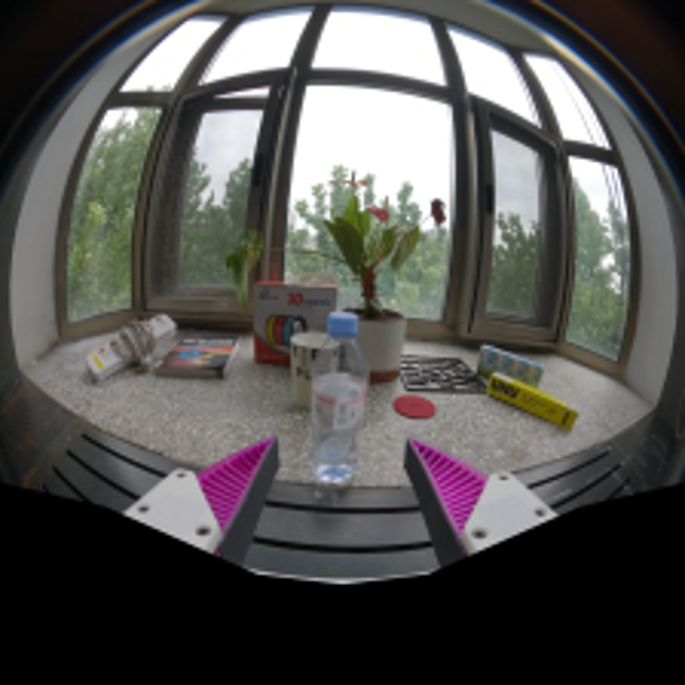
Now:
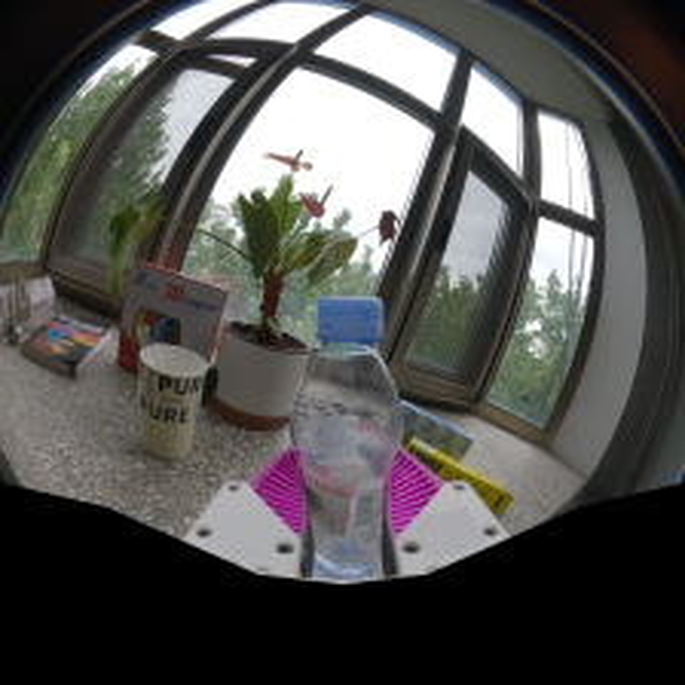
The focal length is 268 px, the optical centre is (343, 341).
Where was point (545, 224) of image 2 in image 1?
[575, 162]
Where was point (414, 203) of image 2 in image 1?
[458, 176]
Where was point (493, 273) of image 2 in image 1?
[544, 219]
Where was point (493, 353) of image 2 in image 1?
[562, 293]
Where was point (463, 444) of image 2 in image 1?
[536, 374]
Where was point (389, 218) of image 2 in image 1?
[437, 205]
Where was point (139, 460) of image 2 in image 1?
[296, 414]
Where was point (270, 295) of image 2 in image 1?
[367, 284]
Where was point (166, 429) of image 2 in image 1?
hidden
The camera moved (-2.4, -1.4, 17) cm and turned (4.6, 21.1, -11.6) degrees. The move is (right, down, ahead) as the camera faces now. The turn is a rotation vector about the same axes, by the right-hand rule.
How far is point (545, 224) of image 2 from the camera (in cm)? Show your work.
In image 1: (575, 162)
Lens distortion: too large to triangulate
Depth ≈ 96.1 cm
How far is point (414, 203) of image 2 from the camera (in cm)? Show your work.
In image 1: (458, 176)
Lens distortion: too large to triangulate
Depth ≈ 83.1 cm
